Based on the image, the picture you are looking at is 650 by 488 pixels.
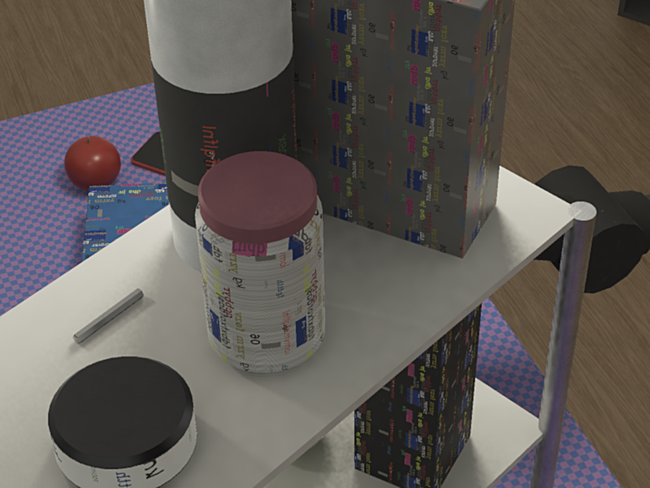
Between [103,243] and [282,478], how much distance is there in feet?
1.826

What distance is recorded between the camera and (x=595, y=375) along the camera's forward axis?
8.231 feet

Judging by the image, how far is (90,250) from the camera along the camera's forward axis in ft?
5.186

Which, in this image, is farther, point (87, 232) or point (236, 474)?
point (87, 232)

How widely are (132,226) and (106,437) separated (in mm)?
828

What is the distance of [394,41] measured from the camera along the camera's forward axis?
856mm

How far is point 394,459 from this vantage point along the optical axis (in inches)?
42.66

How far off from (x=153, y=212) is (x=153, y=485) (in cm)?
84.5

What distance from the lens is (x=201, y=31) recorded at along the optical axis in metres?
0.804

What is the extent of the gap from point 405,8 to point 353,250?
0.630ft

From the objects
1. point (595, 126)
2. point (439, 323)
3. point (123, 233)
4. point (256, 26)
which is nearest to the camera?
point (256, 26)

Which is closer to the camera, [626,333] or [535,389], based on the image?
[535,389]

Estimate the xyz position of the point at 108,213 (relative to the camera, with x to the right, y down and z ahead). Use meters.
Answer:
(-0.252, -0.035, 1.626)

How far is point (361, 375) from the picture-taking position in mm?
875

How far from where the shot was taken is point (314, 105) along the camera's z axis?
922 mm

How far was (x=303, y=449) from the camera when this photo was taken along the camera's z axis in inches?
33.02

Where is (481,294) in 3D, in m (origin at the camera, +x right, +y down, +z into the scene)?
(0.104, 0.034, 0.925)
